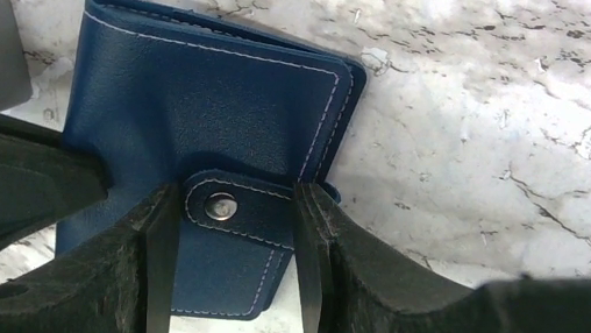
Measured sideways from the fingers, the position of the card holder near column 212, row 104 is 0.7 centimetres to the left.
The distance from the camera to the card holder is 13.8 centimetres.
